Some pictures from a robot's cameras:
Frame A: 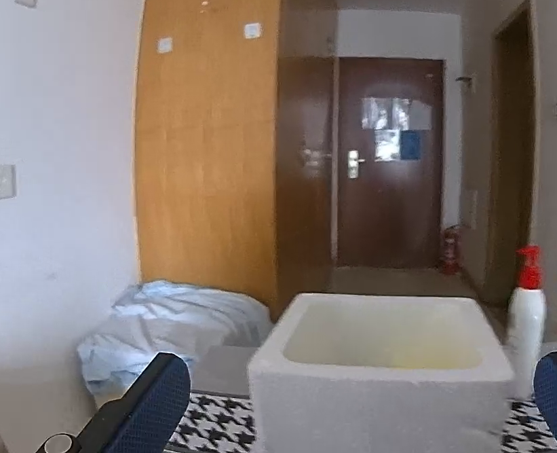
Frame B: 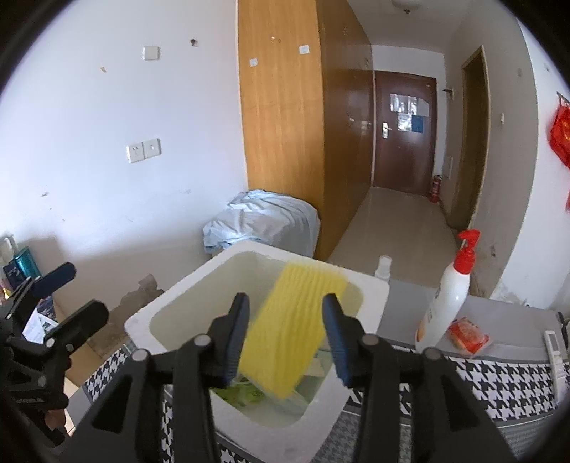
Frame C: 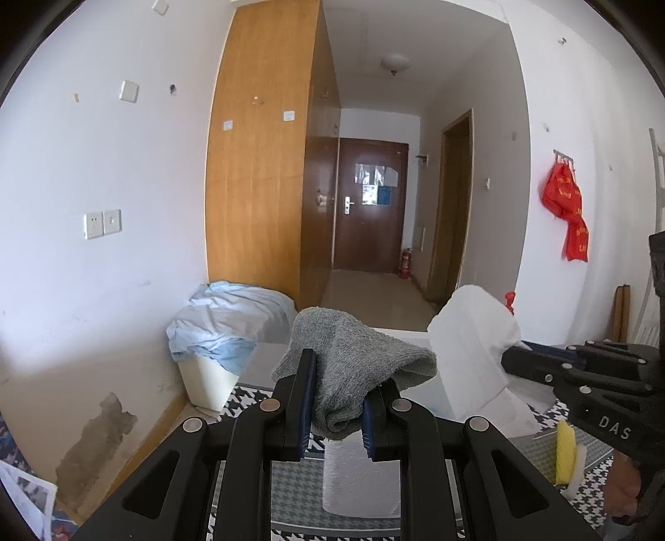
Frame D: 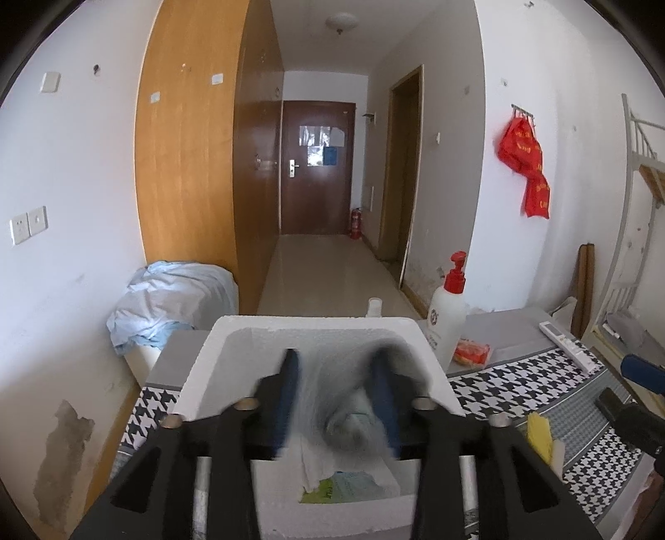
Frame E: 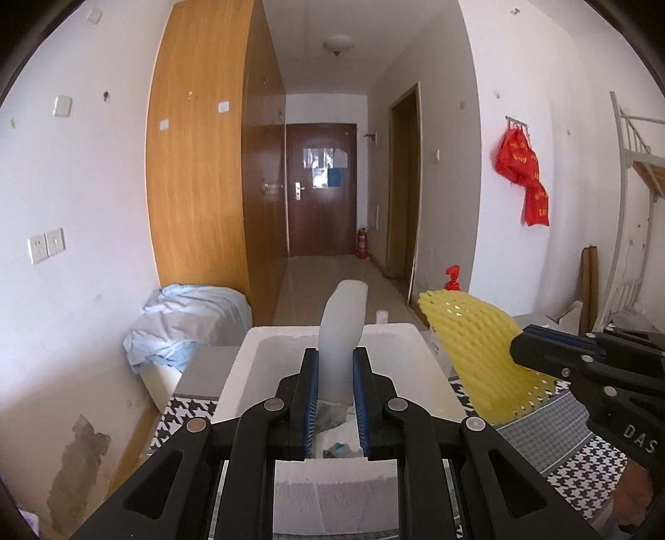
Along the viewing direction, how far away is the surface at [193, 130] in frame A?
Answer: Estimated at 1.54 metres.
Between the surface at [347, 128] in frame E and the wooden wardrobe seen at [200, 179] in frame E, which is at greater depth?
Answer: It's the surface at [347, 128] in frame E.
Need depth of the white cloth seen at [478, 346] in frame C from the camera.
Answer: 0.16 metres.
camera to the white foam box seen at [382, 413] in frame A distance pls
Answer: Approximately 0.25 metres.
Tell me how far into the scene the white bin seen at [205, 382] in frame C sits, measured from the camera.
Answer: About 1.08 metres from the camera.
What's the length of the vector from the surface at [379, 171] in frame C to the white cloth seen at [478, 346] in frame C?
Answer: Estimated: 3.78 metres.
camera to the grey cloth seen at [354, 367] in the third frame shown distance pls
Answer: 0.09 metres, roughly.
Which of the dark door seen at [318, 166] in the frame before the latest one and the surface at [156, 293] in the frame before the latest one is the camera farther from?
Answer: The dark door seen at [318, 166] in the frame before the latest one is further.
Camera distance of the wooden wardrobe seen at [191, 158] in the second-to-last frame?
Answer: About 0.99 metres.
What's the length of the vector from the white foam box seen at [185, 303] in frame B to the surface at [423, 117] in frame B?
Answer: They're about 3.76 metres apart.
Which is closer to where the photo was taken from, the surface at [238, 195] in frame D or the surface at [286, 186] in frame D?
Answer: Closer: the surface at [238, 195] in frame D
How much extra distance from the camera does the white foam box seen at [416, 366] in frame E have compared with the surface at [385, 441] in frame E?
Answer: I'd say 0.14 metres.
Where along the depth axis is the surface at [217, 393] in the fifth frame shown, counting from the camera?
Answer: 0.37 metres or so.
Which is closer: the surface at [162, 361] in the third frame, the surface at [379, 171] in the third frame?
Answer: Should be the surface at [162, 361] in the third frame.
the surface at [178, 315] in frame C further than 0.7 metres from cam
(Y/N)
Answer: Y
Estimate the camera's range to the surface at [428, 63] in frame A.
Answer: The surface at [428, 63] in frame A sits about 3.59 metres away.
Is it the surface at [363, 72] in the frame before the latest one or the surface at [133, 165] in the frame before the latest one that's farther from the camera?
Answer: The surface at [363, 72] in the frame before the latest one is farther.
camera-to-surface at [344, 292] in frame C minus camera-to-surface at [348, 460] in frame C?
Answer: It's 2.89 metres farther away.
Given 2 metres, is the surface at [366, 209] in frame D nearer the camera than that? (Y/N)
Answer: N
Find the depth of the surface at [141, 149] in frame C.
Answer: 0.69 metres, roughly.
